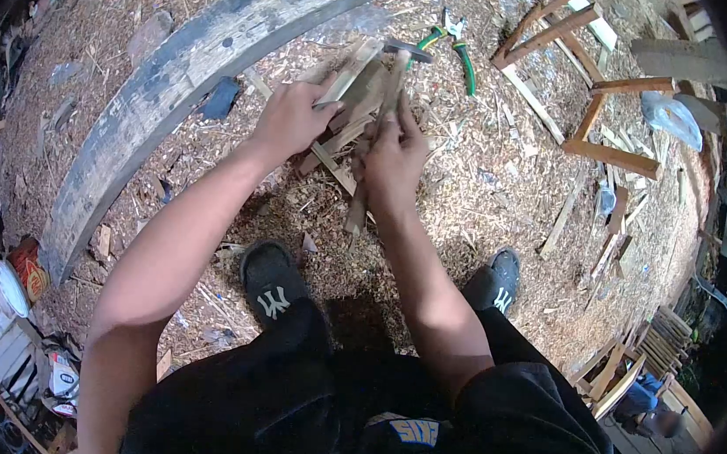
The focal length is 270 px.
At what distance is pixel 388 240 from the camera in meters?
0.307

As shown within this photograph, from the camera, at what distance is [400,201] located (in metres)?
0.284

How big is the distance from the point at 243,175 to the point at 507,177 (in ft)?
1.443

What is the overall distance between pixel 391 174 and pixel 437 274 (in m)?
0.125

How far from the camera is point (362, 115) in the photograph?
36.8cm

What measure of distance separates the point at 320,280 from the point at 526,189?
44.0 centimetres

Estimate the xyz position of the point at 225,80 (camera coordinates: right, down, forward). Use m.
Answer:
(-0.199, -0.214, 0.312)

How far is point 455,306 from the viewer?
300mm

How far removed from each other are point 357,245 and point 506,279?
31.6 cm

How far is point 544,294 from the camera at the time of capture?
0.584 meters

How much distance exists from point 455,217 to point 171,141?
513 mm

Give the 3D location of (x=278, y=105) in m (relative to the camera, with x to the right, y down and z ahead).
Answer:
(-0.098, -0.141, 0.280)

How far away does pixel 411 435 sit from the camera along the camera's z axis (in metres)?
0.189

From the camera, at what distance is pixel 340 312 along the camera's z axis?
0.509 m

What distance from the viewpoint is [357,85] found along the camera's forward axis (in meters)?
0.348

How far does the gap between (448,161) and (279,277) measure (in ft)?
1.153

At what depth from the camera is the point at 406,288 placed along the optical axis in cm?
31.1

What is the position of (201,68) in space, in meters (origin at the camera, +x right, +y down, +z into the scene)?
(-0.218, -0.216, 0.269)
